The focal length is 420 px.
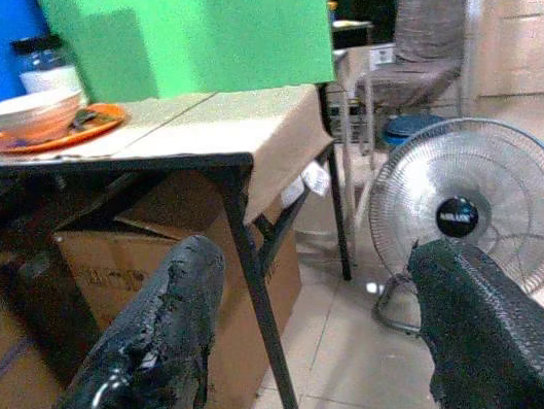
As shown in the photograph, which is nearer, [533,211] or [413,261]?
[413,261]

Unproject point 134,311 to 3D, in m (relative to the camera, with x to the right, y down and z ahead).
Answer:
(-0.023, 0.018, 0.070)

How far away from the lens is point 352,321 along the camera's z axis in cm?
112.2

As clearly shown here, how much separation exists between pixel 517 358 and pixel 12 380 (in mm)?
1119

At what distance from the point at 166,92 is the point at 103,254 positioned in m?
0.347

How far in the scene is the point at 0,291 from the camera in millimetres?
921

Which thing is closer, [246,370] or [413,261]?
[413,261]

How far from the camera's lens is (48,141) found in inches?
27.62

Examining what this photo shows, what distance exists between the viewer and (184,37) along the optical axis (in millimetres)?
803

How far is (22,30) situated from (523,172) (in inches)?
42.87

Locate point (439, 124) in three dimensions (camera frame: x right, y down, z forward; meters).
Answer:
(0.382, -0.183, 0.943)

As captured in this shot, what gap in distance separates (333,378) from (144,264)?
524 mm

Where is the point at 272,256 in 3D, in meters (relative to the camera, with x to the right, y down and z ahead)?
(0.000, 0.091, 0.734)

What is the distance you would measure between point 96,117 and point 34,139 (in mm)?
111

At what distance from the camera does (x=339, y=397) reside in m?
0.929

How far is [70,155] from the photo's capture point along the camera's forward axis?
24.27 inches

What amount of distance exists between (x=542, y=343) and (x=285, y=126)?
57.0cm

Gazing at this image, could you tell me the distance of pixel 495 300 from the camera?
0.069 m

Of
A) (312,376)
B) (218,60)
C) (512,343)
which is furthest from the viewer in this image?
(312,376)

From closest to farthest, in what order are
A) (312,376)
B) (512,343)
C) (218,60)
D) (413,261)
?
(512,343)
(413,261)
(218,60)
(312,376)

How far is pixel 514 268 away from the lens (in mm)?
877

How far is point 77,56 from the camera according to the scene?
0.909 meters
